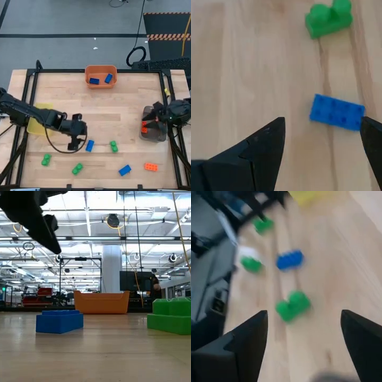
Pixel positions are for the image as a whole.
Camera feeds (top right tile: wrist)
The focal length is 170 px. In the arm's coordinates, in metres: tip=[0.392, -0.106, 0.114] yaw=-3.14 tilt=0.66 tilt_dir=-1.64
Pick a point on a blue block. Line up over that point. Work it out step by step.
Blue block: pixel (337, 112)
Where the gripper would land: (310, 139)
Error right in the picture ≈ 0.032 m
Error up in the picture ≈ 0.031 m
Picture right, in the arm's axes = (cos(yaw), sin(yaw)) = (cos(-3.14), sin(-3.14)) = (-1.000, -0.002)
Picture up, in the arm's axes = (-sin(yaw), cos(yaw)) = (0.002, -1.000)
Move = error right × picture right + error up × picture up = 0.032 × (-1.000, -0.002) + 0.031 × (0.002, -1.000) = (-0.032, -0.031) m
Target = tip + move = (0.392, -0.106) + (-0.032, -0.031) = (0.360, -0.137) m
Distance to move = √((-0.032)² + (-0.031)²) = 0.045 m
Lined up before the move (within 0.02 m)? 0.045 ≥ 0.02, so no
